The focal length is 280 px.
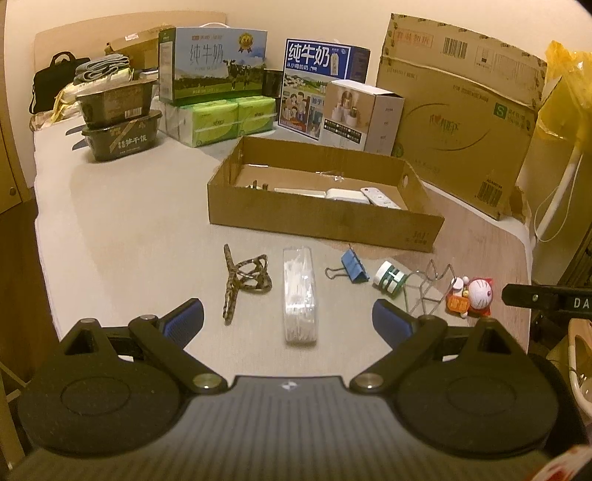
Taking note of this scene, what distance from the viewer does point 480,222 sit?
491 millimetres

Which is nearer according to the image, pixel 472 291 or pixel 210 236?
pixel 472 291

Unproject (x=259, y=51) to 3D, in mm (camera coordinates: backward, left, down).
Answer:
(-635, 81, -501)

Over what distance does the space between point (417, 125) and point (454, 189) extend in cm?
17.6

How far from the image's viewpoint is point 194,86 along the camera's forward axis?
574 mm

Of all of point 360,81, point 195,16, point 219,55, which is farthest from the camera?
point 195,16

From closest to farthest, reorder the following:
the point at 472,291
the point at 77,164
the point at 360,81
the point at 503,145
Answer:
the point at 472,291
the point at 503,145
the point at 77,164
the point at 360,81

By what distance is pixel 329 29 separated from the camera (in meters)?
1.139

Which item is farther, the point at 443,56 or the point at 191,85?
the point at 191,85

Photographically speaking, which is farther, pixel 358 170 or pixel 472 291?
pixel 358 170

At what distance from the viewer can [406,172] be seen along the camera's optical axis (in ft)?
1.661

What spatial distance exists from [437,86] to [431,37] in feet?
0.409

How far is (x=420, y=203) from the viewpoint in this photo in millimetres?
433

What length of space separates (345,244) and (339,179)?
8.00 inches

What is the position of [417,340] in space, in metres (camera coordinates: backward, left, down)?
(-0.077, -0.041, 0.034)

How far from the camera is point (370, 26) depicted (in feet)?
3.273

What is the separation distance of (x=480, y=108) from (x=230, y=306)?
604mm

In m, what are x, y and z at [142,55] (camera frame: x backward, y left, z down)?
(-1.025, 0.737, -0.900)

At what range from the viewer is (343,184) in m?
0.527

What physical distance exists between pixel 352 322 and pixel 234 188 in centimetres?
21.6

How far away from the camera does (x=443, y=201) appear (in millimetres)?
543

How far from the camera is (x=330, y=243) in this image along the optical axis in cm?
38.2

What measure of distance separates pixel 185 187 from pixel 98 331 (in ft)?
1.398
